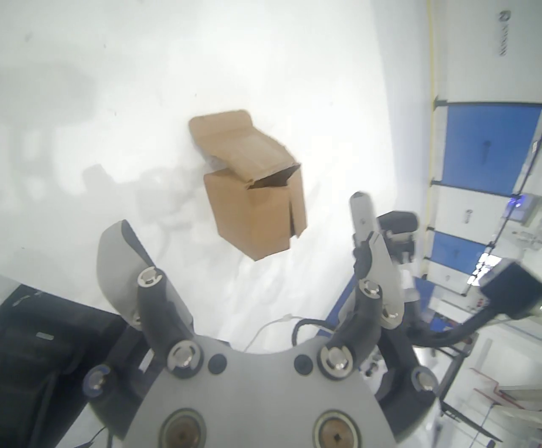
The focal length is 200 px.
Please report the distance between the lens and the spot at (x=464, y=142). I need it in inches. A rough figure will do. 100 in.
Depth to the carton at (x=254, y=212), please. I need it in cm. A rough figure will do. 18 cm.
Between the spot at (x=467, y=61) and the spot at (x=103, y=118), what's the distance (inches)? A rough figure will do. 134 in.
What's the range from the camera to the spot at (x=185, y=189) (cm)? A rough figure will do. 22 cm.
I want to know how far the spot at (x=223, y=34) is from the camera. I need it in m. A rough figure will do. 0.19 m.
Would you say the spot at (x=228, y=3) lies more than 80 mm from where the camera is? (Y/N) Y.
